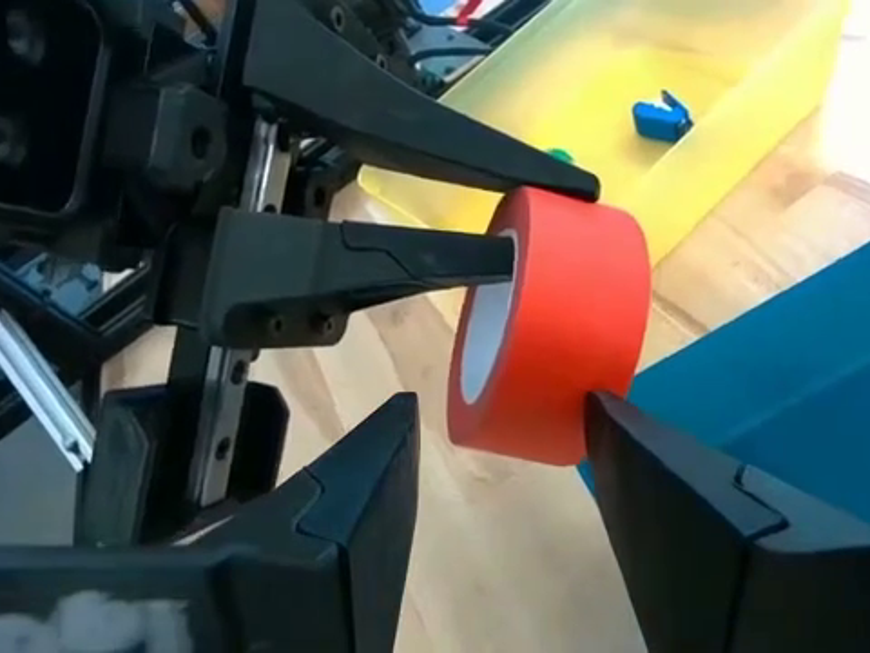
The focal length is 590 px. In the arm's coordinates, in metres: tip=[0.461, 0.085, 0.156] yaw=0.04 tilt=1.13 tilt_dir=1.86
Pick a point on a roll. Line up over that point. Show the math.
Roll: pixel (550, 331)
Where the gripper would land: (525, 431)
Gap right in the picture: about 0.010 m
Gap up in the picture: about 0.012 m
Picture right, in the arm's axes = (cos(yaw), sin(yaw)) = (cos(0.04), sin(0.04)) = (0.999, 0.040)
Picture up, in the arm's axes = (-sin(yaw), cos(yaw)) = (-0.040, 0.999)
Move = gap right * picture right + gap up * picture up = 0.010 * (0.999, 0.040) + 0.012 * (-0.040, 0.999) = (0.010, 0.012) m
Target = tip + move = (0.461, 0.085) + (0.010, 0.012) = (0.471, 0.097) m
Length of the move = sqrt(0.010^2 + 0.012^2) = 0.016 m
Lined up already (within 0.02 m)? 0.016 < 0.02, so yes
